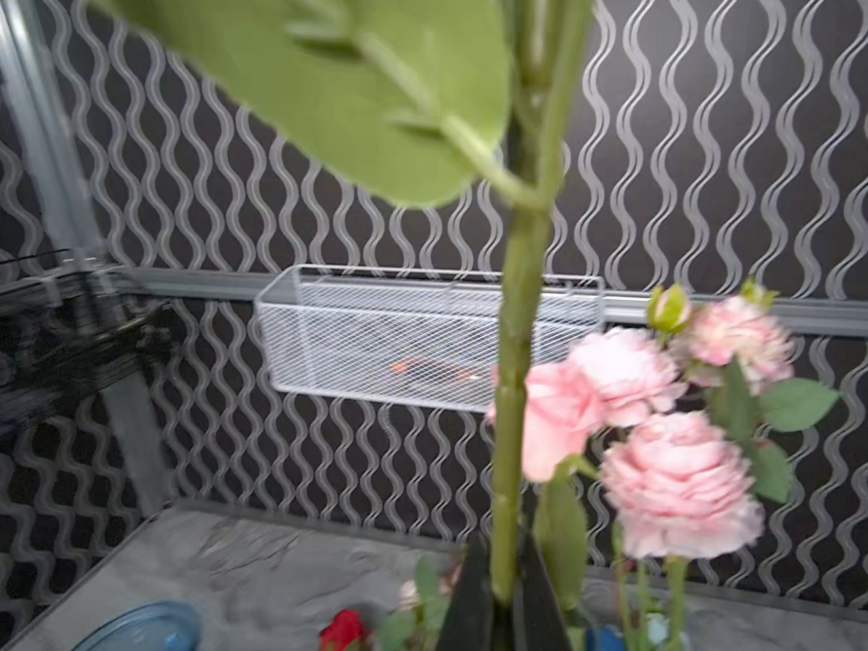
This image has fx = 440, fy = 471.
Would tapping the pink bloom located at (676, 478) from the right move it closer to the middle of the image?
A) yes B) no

A) yes

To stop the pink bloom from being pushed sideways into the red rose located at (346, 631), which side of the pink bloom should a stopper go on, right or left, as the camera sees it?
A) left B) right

A) left

